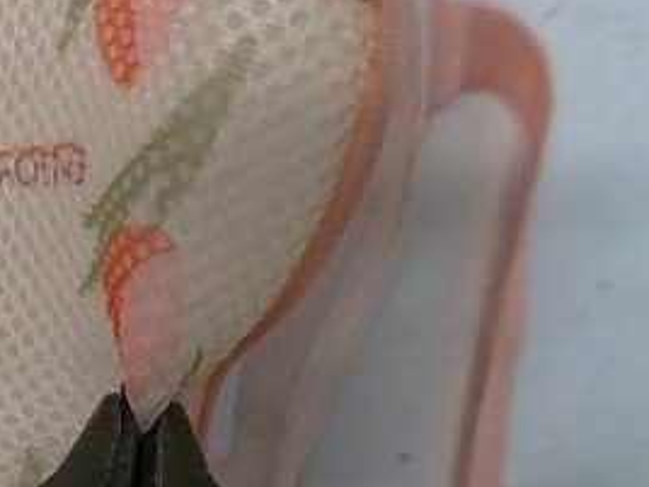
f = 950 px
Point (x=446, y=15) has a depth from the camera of 23.4 centimetres.
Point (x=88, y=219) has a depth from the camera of 16.6 centimetres.
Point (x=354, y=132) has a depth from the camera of 16.8 centimetres.
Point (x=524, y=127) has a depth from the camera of 24.1 centimetres.
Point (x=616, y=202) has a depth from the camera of 24.9 centimetres.
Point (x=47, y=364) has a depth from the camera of 16.6 centimetres.
